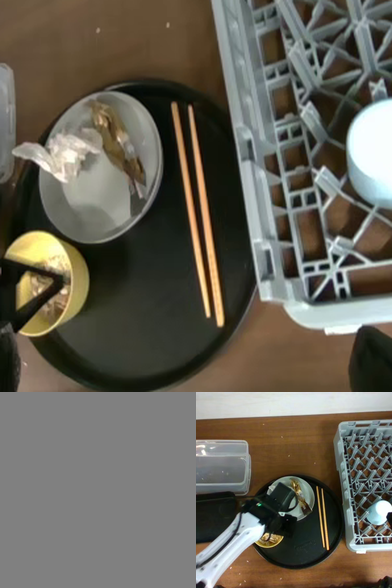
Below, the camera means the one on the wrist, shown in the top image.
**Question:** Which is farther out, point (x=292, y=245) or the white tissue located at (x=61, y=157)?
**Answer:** The white tissue located at (x=61, y=157), it's more distant.

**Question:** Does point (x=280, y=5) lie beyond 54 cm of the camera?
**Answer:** no

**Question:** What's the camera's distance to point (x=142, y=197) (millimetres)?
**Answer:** Roughly 483 mm.

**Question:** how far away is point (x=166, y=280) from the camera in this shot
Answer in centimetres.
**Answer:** Maybe 47.2 cm.

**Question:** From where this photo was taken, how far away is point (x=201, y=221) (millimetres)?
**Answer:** Roughly 461 mm.

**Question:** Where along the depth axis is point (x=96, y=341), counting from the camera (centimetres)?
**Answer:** Point (x=96, y=341) sits about 50.2 cm away.

